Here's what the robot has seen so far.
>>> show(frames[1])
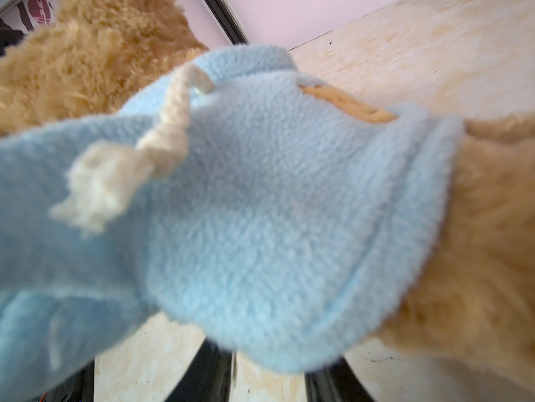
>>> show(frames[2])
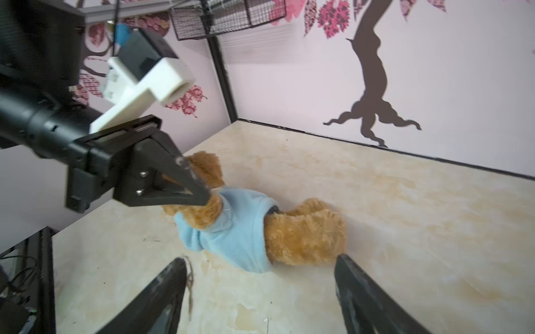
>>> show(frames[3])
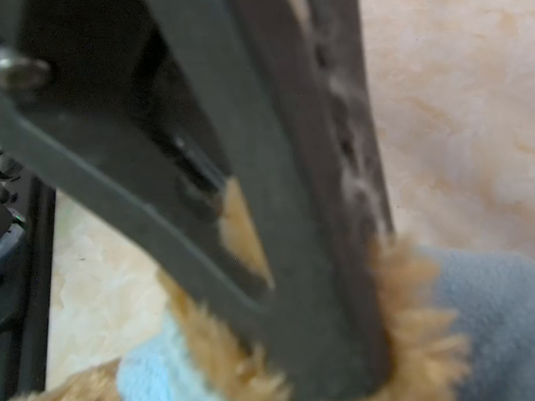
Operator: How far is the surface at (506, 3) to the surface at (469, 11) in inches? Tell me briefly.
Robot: About 1.7 inches, straight-line.
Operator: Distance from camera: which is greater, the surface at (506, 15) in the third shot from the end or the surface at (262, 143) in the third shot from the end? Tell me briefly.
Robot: The more distant is the surface at (506, 15) in the third shot from the end.
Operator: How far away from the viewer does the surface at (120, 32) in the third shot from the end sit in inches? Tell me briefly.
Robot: 4.5 inches.
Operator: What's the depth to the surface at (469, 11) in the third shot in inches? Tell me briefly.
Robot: About 16.5 inches from the camera.
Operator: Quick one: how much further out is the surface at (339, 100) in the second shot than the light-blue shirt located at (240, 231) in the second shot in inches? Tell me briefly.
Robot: About 13.1 inches further away.
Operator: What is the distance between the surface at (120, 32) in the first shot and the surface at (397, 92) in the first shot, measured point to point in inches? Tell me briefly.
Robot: It's about 10.4 inches.
